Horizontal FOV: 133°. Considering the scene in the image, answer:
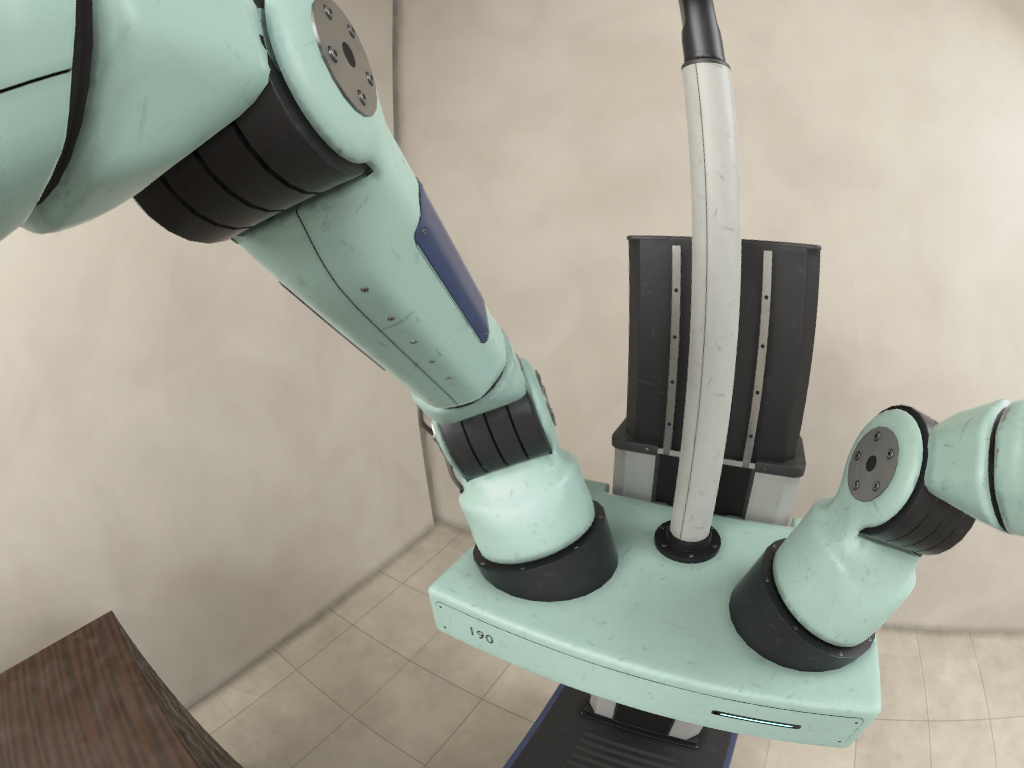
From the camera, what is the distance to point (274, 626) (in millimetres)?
1293

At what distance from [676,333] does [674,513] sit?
22.5 cm

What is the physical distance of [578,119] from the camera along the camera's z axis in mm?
1224

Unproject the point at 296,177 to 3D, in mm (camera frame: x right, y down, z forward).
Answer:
(-77, -74, 134)

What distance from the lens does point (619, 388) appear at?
1.441 meters

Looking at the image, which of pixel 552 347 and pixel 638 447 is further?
pixel 552 347

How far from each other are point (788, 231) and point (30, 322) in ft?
6.499

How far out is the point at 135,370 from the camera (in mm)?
868

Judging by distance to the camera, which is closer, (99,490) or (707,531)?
(707,531)

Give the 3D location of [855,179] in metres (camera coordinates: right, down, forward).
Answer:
(0.944, -0.562, 0.865)

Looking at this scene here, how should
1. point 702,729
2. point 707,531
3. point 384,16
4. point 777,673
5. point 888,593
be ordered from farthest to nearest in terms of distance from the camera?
point 384,16, point 702,729, point 707,531, point 777,673, point 888,593

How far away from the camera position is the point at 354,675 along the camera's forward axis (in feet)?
4.005

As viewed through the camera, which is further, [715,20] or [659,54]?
[659,54]

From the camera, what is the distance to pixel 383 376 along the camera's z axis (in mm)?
1703

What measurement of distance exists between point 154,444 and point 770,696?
1.384 meters

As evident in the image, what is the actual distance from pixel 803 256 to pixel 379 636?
168.3 centimetres

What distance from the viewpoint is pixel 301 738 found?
94.5cm

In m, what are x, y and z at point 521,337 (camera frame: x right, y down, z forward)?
(0.034, -0.167, 1.578)

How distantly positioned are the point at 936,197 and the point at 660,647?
4.396 feet

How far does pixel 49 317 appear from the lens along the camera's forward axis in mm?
633

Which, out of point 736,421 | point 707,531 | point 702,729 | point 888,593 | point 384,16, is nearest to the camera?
point 888,593

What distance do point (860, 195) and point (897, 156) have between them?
180 mm

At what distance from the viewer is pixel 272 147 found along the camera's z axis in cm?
11.6
